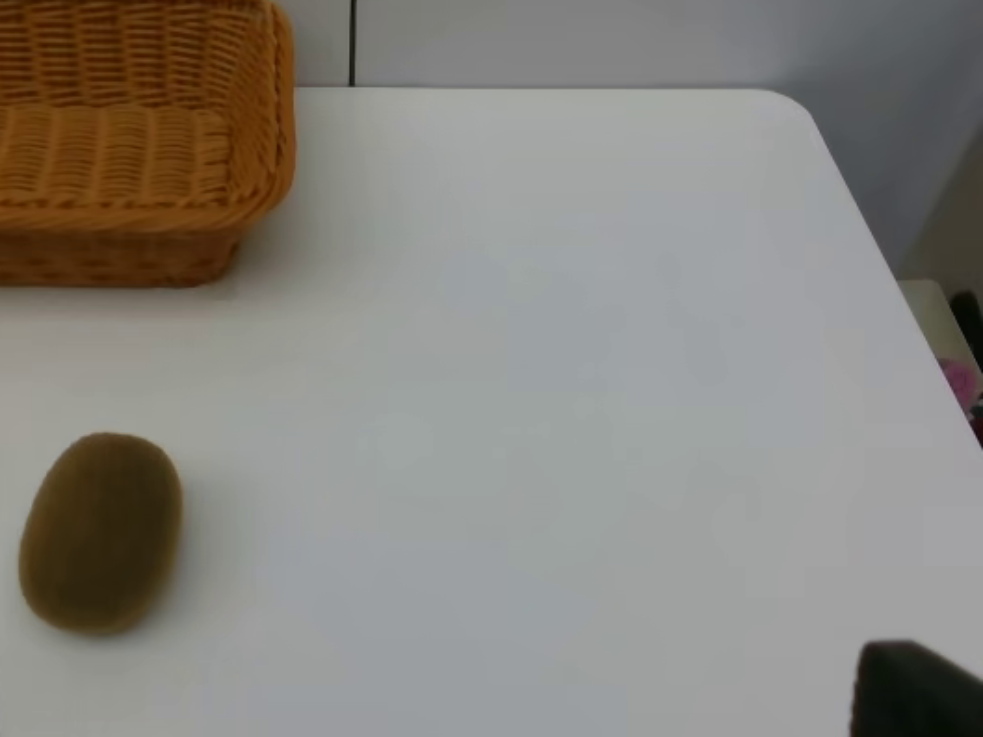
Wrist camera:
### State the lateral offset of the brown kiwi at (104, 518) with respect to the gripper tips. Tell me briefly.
Around 108 millimetres to the left.

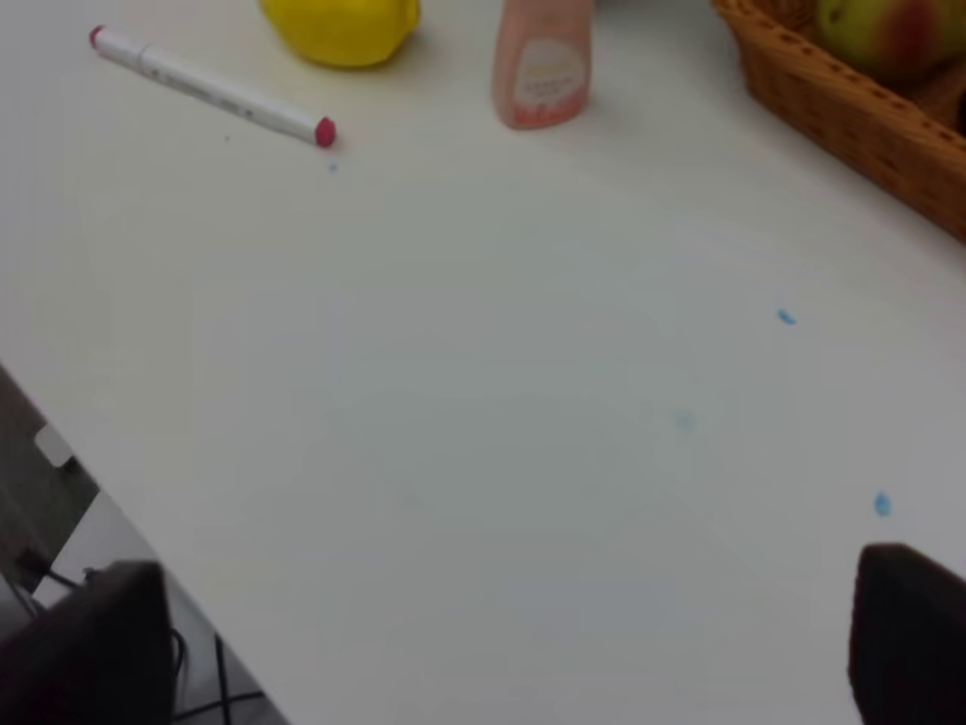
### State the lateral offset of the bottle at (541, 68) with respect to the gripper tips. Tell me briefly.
Around 28 millimetres to the right.

